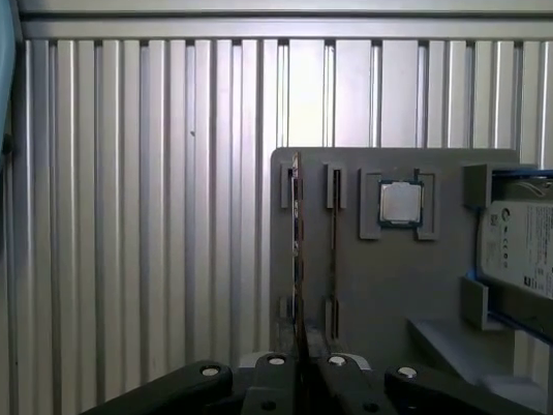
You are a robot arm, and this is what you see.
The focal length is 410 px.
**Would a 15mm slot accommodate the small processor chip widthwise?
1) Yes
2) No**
2) No

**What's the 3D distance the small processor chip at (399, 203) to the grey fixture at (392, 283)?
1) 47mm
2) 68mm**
2) 68mm

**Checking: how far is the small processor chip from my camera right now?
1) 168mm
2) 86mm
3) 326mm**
3) 326mm

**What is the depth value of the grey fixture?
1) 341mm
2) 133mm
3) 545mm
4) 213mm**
1) 341mm

